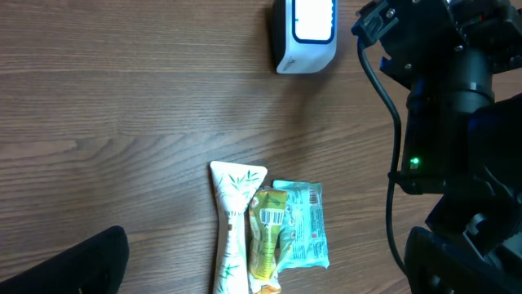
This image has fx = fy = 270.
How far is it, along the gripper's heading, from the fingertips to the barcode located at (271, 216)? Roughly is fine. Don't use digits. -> twenty centimetres
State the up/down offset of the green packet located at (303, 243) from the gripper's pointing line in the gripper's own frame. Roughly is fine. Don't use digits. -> twenty-one centimetres down
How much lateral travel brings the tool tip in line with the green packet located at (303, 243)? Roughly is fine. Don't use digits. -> six centimetres right
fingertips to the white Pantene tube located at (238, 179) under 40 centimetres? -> yes
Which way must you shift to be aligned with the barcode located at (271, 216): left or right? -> right
